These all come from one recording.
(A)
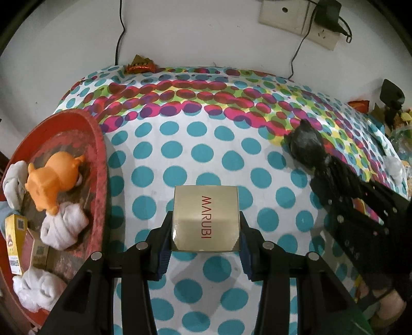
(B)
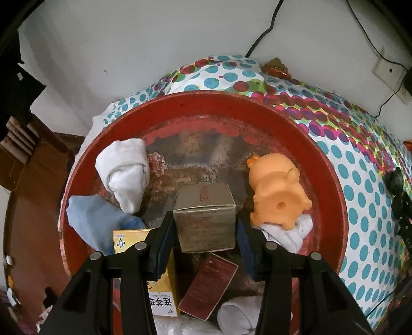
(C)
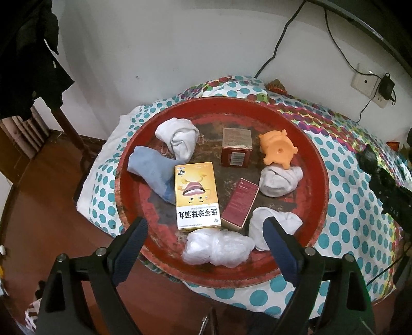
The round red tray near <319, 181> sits 0.204 metres from the camera.
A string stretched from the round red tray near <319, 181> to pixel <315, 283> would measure 0.212 metres.
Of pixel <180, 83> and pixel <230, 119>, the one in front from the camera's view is pixel <230, 119>.
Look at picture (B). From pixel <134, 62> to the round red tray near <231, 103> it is 0.357 metres.
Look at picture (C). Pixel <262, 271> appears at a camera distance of 0.150 metres.
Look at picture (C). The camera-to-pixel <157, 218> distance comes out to 0.211 metres.
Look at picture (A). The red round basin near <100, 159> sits 0.121 metres from the camera.
